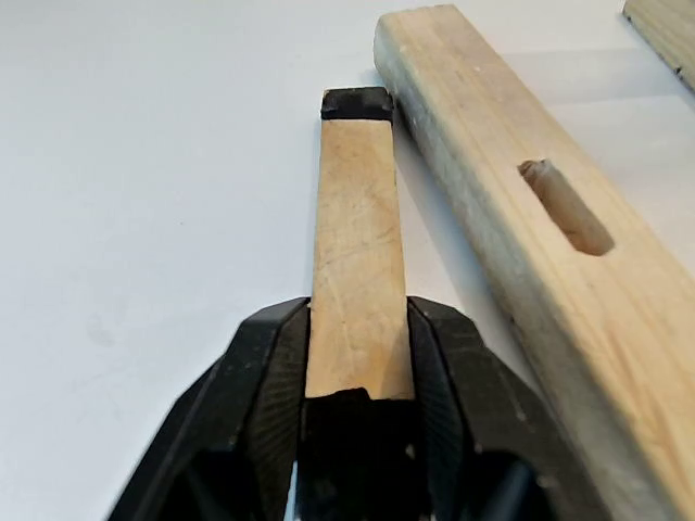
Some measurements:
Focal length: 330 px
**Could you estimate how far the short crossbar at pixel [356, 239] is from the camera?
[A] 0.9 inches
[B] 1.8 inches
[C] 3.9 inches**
C

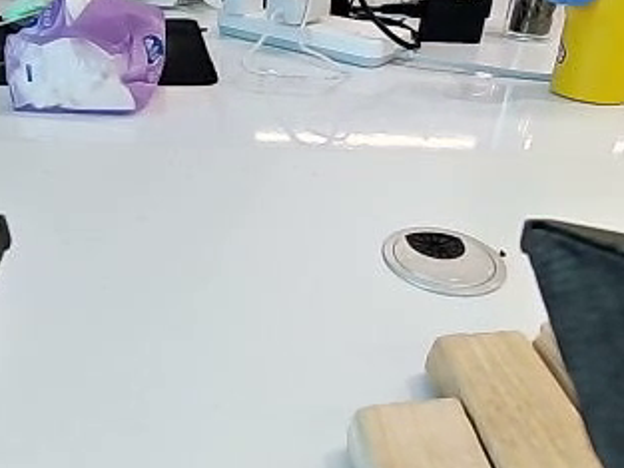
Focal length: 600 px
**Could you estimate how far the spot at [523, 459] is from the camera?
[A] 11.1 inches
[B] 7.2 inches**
B

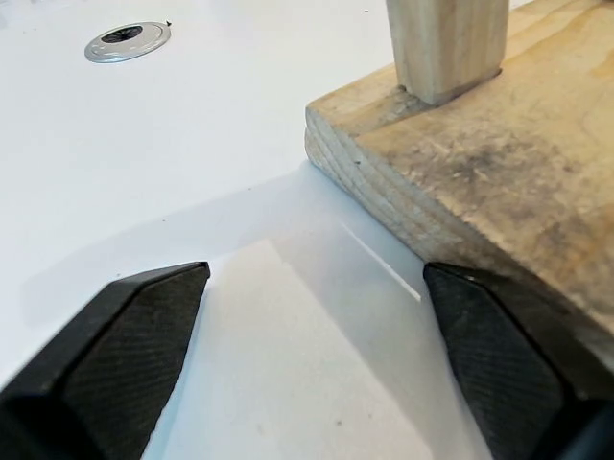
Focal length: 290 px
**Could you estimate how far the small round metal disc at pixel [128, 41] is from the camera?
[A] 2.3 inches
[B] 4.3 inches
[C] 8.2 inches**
C

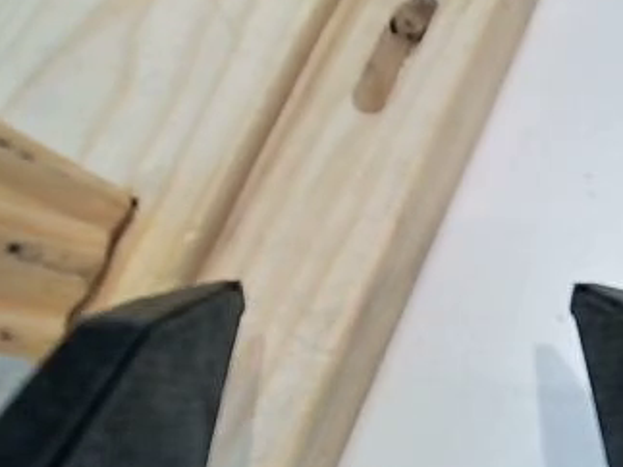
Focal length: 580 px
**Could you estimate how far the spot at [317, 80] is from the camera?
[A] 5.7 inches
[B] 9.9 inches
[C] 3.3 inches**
A

